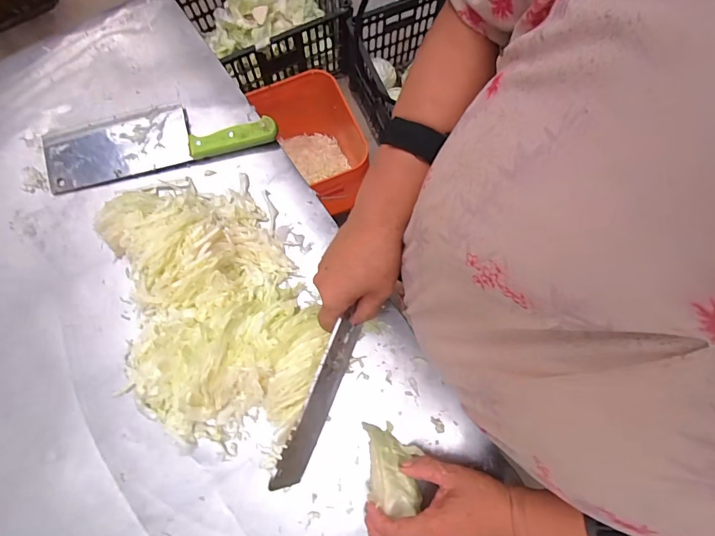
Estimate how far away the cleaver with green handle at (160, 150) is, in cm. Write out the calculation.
Edges: (46, 172), (270, 117)
Real span ~ 29.4 cm
Span in pixels = sqrt((270 - 46)**2 + (172 - 117)**2) = 231 px
Focal length ~ 410 px
Depth = focal length * real span / span in pixels = 410 * 29.4 / 231 = 52.2 cm
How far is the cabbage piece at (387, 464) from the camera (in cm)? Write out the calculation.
Edges: (389, 422), (396, 518)
Real span ~ 10.2 cm
Span in pixels = sqrt((396 - 389)**2 + (518 - 422)**2) = 96 px
Depth = focal length * real span / span in pixels = 410 * 10.2 / 96 = 43.6 cm
